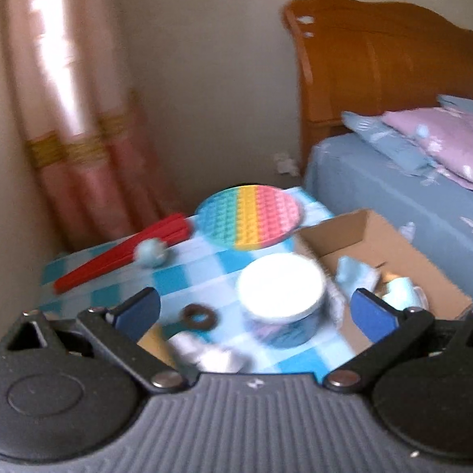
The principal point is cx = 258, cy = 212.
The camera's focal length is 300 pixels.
Estimate the camera-relative 3D coordinates of the white-lidded jar. Units: centimetres. Axes: x right, y down, z forward.
(2.9, 7.8, 32.6)
xyz of the blue ball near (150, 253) relative to the camera, in centimetres, axes x right, y down, z forward.
(-16.4, 5.6, 44.5)
